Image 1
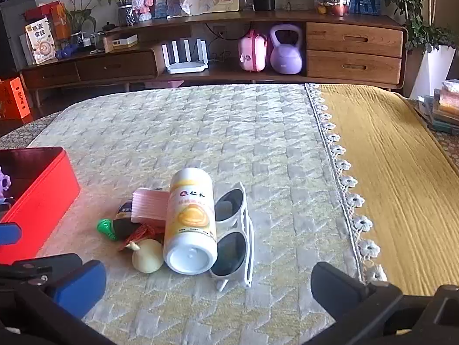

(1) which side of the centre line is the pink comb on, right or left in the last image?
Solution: left
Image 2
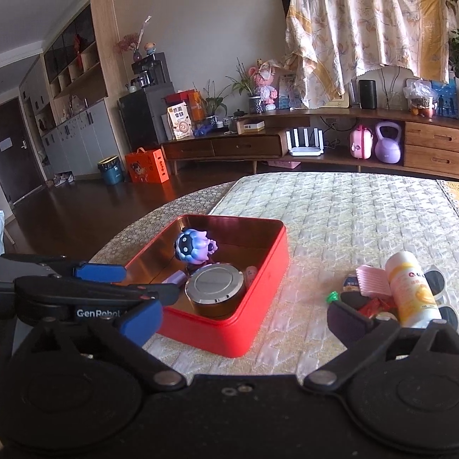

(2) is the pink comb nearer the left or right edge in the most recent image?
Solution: right
